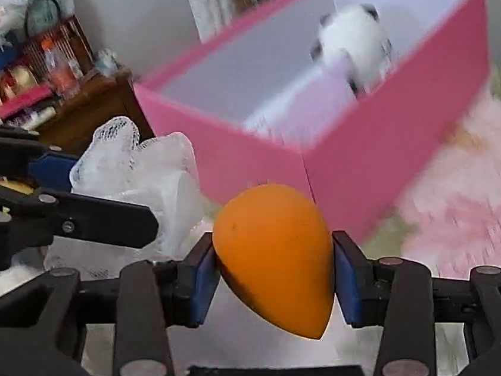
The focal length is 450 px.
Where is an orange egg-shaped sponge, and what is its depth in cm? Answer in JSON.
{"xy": [271, 233], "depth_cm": 12.4}
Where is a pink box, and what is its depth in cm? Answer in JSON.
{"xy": [367, 158], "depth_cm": 29.0}
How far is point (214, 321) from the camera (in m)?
0.294
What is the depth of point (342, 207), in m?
0.286
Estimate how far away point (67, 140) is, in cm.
116.4
